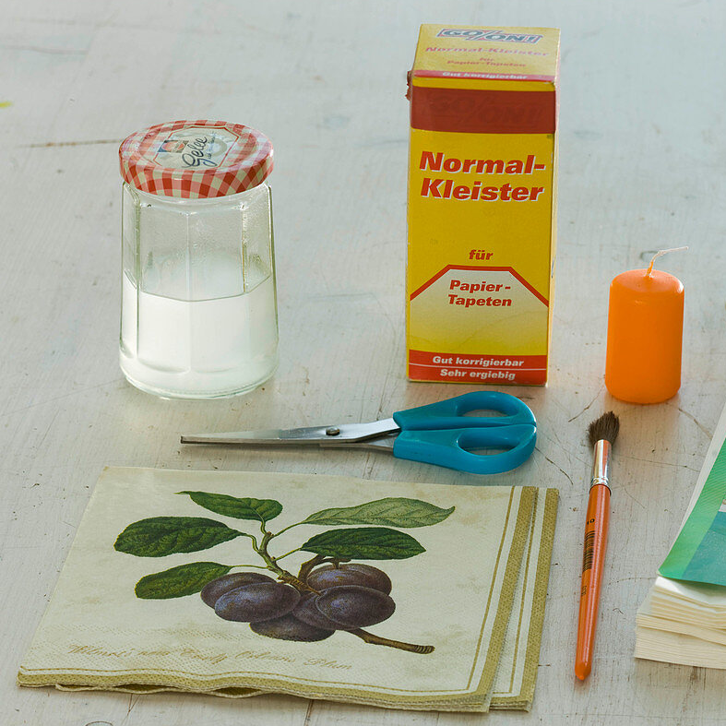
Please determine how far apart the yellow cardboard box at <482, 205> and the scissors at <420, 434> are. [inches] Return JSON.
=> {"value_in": 3.7}
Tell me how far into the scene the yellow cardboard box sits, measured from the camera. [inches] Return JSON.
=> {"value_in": 28.7}
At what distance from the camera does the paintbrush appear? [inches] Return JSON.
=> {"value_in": 26.3}
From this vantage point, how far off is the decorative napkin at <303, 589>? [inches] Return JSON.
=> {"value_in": 25.6}
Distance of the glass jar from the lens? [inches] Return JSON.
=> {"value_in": 29.1}
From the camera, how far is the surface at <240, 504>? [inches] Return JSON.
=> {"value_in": 27.2}
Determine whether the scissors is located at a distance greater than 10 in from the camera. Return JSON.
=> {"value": true}
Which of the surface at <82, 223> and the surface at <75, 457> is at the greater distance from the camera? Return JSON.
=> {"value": "surface at <82, 223>"}
